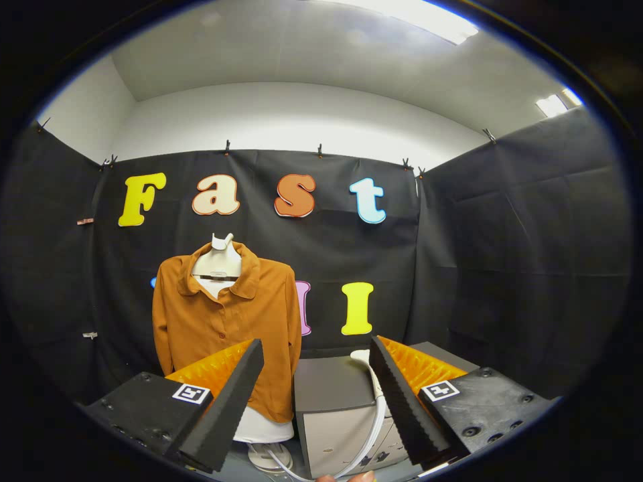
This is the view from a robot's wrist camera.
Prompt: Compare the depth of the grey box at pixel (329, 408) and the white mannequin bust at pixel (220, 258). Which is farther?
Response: The white mannequin bust.

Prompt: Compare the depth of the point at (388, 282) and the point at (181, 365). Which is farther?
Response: The point at (388, 282).

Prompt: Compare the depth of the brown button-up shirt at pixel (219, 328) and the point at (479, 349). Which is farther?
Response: The point at (479, 349).

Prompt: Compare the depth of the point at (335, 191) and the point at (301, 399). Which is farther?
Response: The point at (335, 191).

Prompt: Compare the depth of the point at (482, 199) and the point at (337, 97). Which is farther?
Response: The point at (337, 97).

